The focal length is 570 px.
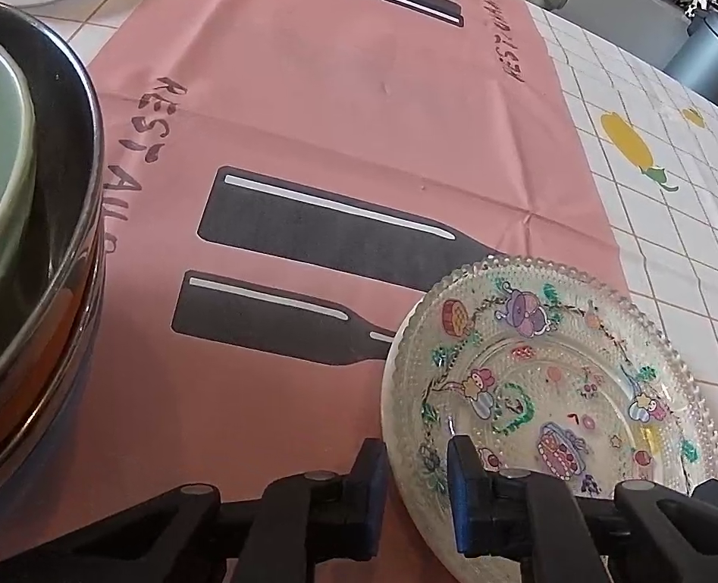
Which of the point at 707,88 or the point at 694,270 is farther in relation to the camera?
the point at 707,88

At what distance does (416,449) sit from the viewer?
16.2cm

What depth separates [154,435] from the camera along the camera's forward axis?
0.153 meters

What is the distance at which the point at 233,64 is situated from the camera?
0.266 m

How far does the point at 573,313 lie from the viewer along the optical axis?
222mm

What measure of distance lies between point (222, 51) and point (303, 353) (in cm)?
17.5

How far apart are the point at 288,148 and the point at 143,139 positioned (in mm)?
64

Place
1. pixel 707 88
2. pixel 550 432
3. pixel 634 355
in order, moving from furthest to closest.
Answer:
pixel 707 88, pixel 634 355, pixel 550 432

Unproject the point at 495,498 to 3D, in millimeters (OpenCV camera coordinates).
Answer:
(25, 39, 100)

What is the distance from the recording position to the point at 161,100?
23.4cm

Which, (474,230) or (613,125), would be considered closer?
(474,230)

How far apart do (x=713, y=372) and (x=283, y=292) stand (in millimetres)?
224

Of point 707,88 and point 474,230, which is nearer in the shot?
point 474,230

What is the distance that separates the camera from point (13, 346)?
0.222 ft

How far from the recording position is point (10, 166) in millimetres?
90

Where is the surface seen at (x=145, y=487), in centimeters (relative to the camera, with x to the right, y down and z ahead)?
(-6.1, 5.3, 14.3)

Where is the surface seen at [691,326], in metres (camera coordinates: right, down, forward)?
(0.181, 0.018, 0.271)

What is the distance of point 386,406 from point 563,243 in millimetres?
149

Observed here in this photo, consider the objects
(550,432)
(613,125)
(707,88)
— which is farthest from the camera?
(707,88)

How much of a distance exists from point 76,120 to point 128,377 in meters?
0.090

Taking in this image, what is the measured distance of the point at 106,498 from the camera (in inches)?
5.41

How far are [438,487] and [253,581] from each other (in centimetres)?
10.0

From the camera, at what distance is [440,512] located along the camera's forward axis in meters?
0.152
